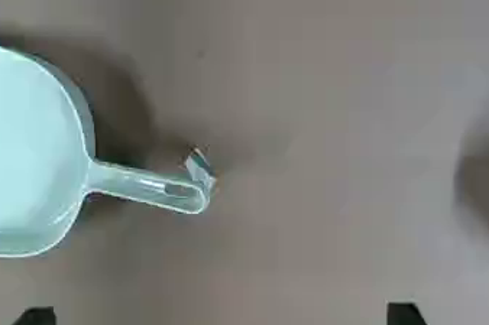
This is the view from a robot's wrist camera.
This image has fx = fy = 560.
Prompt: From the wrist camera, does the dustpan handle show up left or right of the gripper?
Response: left

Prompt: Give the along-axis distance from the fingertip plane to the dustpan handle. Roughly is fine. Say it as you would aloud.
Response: forty-one centimetres

